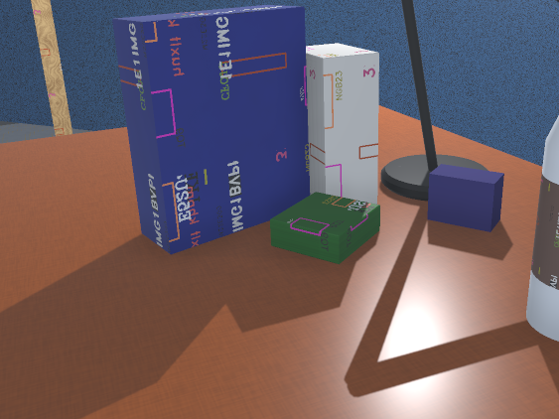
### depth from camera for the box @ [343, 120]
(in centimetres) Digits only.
61

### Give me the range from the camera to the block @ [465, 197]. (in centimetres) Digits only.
59

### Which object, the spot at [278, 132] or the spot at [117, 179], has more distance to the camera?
spot at [117, 179]

